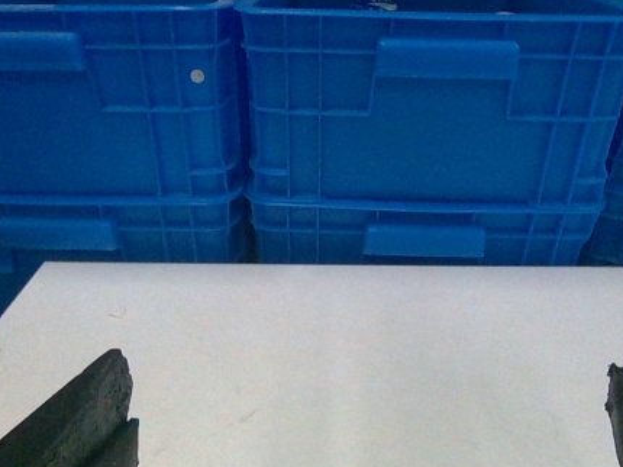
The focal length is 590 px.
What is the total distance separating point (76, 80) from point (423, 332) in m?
0.327

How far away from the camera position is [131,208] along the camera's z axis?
50.9 centimetres

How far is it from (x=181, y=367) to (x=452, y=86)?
29.0 centimetres

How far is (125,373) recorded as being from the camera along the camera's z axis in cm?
9.9

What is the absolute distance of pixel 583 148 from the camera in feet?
1.545

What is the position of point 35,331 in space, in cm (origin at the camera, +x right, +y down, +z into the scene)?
(-20.7, 7.4, 44.4)

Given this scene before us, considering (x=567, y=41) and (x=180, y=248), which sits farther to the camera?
(x=180, y=248)

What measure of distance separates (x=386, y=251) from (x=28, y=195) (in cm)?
31.1

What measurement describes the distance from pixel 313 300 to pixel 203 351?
0.099 meters

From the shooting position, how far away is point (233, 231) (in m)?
0.532

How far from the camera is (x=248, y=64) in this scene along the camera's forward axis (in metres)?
0.457

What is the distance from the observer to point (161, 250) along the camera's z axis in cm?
53.1

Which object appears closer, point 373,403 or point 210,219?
point 373,403

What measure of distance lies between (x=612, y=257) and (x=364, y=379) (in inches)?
12.52

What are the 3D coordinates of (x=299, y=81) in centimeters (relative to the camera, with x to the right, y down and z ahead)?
(-0.9, -11.7, 45.7)

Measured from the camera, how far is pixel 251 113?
1.581 ft

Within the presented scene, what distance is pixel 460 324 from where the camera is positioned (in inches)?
17.60

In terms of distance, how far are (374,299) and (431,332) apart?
0.056 meters

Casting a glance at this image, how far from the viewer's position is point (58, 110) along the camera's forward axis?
0.468 metres

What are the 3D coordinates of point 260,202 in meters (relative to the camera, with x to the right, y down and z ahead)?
(-0.044, -0.027, 0.507)
